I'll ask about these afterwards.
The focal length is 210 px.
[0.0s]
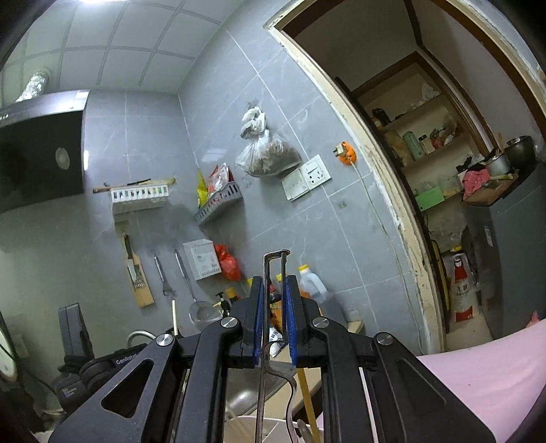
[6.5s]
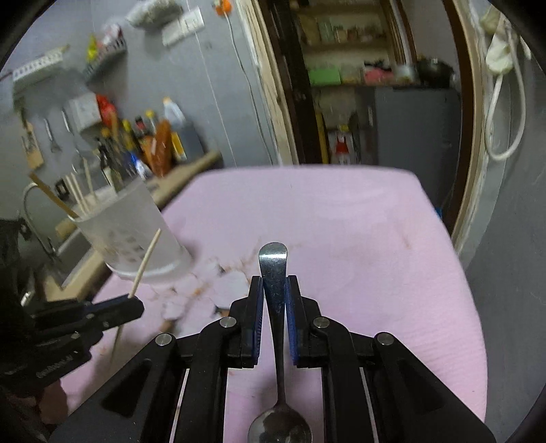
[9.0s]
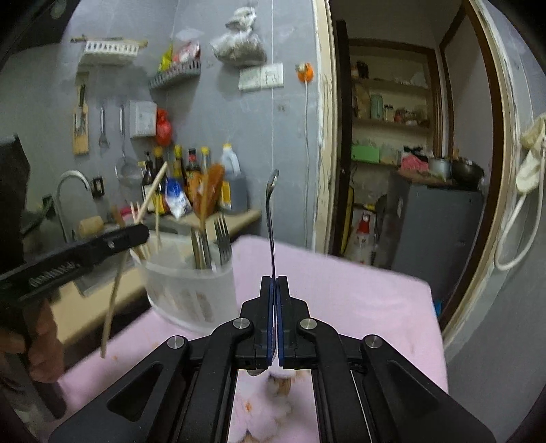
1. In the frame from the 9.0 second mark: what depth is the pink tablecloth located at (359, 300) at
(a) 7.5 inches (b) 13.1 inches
b
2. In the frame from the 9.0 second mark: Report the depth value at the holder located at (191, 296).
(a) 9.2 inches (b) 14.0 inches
a
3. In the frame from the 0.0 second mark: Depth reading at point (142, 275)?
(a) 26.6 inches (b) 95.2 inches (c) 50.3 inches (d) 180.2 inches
a
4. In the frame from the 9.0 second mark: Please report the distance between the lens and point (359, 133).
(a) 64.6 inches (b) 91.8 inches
a
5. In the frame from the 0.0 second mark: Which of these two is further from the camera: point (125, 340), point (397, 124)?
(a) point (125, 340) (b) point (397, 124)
b
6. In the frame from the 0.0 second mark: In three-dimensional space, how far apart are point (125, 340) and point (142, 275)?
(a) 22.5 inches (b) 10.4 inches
b
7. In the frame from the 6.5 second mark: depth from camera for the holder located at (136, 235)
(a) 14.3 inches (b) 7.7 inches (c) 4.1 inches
b
